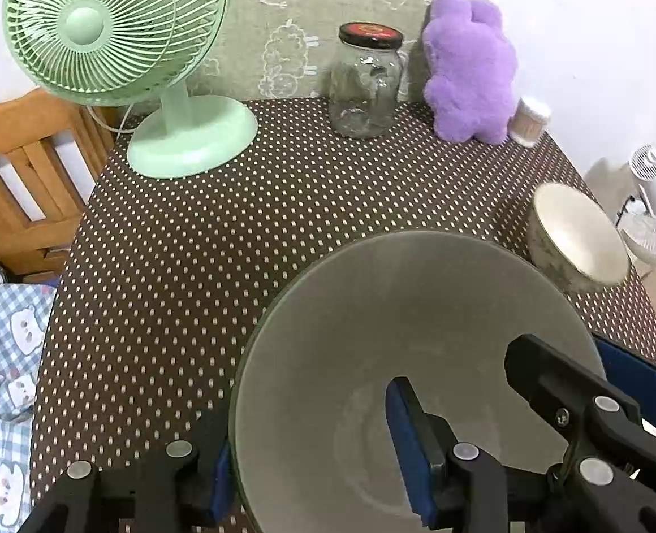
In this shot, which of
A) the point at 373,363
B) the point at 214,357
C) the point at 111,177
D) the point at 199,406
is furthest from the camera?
the point at 111,177

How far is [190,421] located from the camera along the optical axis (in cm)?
21.4

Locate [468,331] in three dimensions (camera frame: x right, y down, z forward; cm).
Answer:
(5.5, 2.5, 12.6)

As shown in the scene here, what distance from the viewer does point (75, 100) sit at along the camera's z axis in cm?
23.6

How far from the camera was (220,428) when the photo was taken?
83 millimetres

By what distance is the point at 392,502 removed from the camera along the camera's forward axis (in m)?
0.11

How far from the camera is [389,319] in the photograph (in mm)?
123

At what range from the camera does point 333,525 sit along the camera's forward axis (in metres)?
0.09

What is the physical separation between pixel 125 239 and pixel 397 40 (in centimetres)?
34.7

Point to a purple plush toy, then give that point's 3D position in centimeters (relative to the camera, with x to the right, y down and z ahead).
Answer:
(469, 68), at (17.6, -25.0, 35.9)

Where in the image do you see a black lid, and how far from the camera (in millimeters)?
(372,37), 302 millimeters

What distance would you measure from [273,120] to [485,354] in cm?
40.2

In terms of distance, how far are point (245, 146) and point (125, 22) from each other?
0.22 m

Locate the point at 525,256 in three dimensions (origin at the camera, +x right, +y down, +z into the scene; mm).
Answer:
(208, -13, 325)

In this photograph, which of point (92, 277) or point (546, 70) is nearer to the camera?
point (92, 277)

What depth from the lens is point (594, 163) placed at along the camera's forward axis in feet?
2.04

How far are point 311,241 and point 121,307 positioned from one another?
179 mm

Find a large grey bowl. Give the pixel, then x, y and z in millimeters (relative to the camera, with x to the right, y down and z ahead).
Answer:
[375, 323], at (17, 20, 121)

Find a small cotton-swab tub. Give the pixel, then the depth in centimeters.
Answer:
(531, 122), 42.0 centimeters

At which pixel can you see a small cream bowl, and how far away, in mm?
(579,238), 304 mm

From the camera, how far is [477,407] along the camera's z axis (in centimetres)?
12.5

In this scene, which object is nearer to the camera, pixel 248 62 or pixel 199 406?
pixel 199 406

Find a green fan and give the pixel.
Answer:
(115, 12)
